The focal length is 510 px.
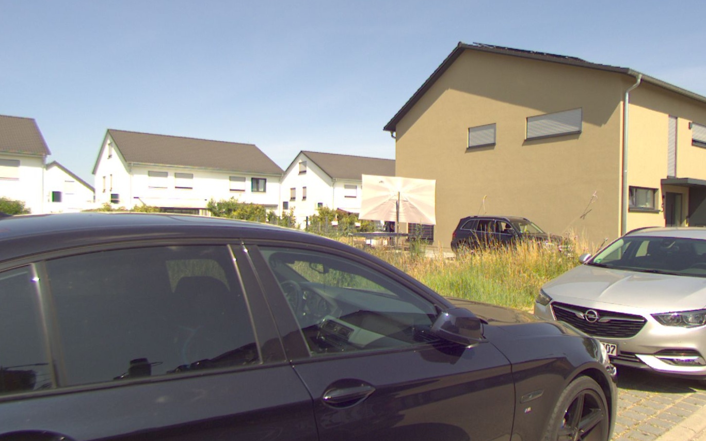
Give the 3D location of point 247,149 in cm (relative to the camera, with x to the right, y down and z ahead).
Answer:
(-1073, -700, 5273)

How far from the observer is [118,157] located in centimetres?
4363

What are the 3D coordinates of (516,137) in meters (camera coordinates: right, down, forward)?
(6.41, -3.11, 19.95)

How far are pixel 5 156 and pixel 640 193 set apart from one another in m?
39.4

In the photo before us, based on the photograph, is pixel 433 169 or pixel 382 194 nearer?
pixel 382 194

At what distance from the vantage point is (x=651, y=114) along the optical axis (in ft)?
57.7

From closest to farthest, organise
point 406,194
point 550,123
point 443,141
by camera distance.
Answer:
1. point 550,123
2. point 406,194
3. point 443,141

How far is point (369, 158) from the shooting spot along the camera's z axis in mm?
62452

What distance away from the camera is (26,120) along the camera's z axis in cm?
4216

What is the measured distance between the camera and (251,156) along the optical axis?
50892mm

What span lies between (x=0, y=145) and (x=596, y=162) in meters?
38.2

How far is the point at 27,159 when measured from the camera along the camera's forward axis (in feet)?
123

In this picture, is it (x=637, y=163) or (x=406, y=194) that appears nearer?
(x=637, y=163)

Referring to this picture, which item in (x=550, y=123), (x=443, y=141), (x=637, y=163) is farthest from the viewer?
(x=443, y=141)

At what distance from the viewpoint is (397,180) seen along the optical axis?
22418 millimetres

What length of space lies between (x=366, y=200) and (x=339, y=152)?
129 ft

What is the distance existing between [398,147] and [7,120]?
3330 centimetres

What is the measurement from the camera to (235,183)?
4691cm

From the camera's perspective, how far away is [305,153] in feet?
188

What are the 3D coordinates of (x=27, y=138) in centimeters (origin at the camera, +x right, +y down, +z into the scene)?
(-2433, -590, 3895)

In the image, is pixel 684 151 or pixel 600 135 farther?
pixel 684 151

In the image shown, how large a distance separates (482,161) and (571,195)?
435 centimetres

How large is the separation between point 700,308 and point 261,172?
148 ft
